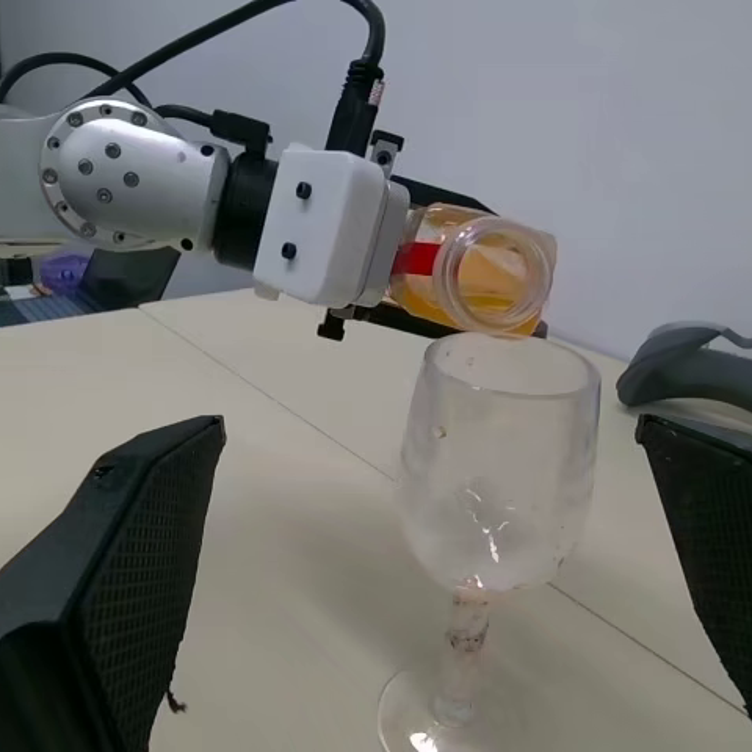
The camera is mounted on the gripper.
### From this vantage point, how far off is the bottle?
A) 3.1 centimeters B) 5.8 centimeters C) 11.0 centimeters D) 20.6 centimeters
D

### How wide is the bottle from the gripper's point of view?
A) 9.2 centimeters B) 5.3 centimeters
B

